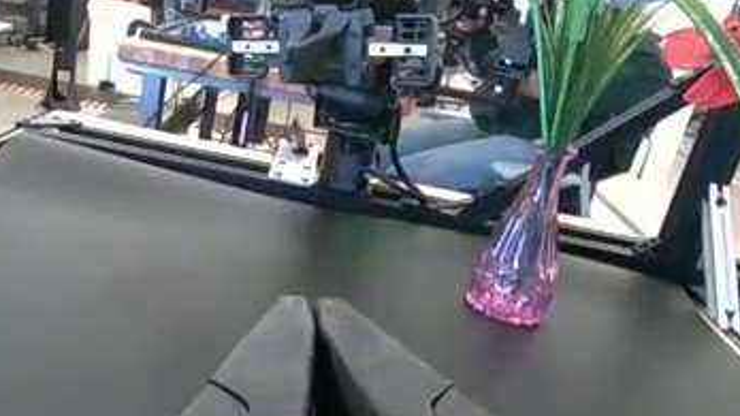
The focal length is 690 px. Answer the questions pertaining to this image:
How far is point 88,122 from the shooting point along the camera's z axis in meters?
0.83

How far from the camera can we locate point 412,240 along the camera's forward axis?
71.5 centimetres

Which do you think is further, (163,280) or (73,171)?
(73,171)

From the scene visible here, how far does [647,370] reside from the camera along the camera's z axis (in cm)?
56.7

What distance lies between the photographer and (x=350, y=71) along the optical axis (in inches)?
22.46

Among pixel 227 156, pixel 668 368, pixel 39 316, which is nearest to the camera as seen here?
pixel 39 316

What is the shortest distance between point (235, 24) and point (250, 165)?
0.720 ft

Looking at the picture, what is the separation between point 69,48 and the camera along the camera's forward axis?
4490mm

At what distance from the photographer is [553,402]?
0.49 meters

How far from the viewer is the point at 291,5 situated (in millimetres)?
601

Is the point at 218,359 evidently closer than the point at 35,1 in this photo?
Yes

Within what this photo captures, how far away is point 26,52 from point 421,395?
583.7 centimetres

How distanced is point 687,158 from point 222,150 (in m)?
0.51

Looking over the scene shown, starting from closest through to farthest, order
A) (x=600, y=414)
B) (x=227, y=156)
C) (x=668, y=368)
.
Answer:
(x=600, y=414) < (x=668, y=368) < (x=227, y=156)

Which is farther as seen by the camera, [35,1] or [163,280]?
[35,1]

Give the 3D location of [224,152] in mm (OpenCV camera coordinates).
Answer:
(-181, -69, 841)

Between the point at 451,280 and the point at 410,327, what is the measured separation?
115mm

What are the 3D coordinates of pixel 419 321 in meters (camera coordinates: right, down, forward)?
(0.036, 0.088, 0.552)

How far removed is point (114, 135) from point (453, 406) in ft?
2.65

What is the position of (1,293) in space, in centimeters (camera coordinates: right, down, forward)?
(-25.1, 5.8, 43.7)

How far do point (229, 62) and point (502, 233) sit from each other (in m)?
0.28

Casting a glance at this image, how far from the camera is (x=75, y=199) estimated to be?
0.62m

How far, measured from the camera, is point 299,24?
0.58m
